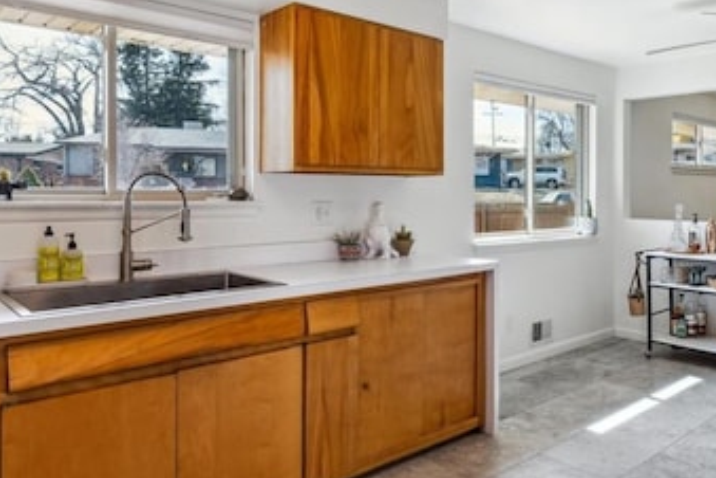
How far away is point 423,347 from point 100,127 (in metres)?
1.73

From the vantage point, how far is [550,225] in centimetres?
487

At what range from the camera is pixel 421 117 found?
132 inches

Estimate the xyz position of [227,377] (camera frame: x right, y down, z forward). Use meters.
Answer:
(-0.45, 0.49, 2.43)

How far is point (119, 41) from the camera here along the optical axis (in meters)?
2.96

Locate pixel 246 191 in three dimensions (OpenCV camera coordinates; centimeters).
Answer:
(-52, -24, 322)

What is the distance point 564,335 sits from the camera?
4.80 m

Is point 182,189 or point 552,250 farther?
point 552,250

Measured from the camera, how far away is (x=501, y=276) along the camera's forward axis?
431 cm

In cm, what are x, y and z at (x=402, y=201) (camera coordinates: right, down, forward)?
(28, -22, 372)

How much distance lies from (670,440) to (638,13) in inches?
95.6

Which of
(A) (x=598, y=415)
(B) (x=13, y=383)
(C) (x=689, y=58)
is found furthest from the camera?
(C) (x=689, y=58)

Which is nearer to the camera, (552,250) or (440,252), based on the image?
(440,252)

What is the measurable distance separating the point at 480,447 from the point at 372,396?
69 centimetres

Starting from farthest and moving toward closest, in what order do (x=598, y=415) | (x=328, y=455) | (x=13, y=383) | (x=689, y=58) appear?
(x=689, y=58)
(x=598, y=415)
(x=328, y=455)
(x=13, y=383)

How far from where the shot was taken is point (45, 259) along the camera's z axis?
2583mm

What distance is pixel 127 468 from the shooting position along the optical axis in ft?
7.37

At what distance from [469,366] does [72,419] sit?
70.7 inches

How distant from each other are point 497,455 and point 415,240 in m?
1.34

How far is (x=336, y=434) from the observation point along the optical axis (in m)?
2.73

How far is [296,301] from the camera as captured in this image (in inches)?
102

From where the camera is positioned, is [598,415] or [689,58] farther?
[689,58]

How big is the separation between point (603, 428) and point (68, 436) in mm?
2464
